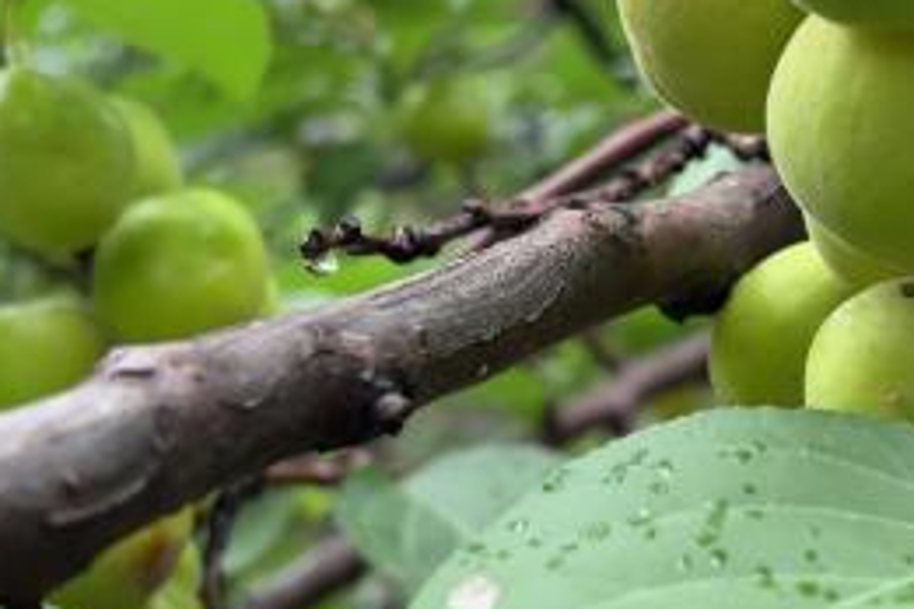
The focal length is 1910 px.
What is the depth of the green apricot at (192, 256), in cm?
28.7
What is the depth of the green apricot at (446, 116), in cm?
55.7
